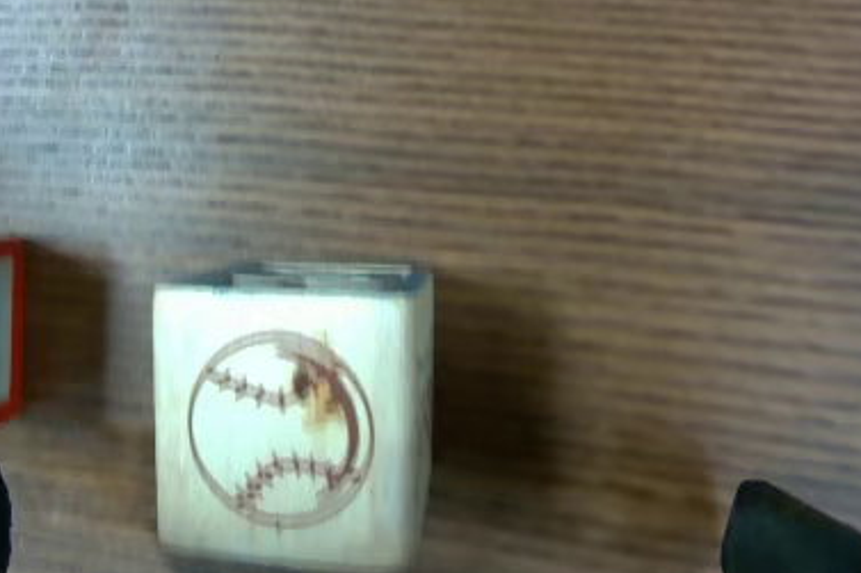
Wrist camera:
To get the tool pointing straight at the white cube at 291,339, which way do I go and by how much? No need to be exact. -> left by 1 cm; up by 3 cm
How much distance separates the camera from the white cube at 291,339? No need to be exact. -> 8 cm
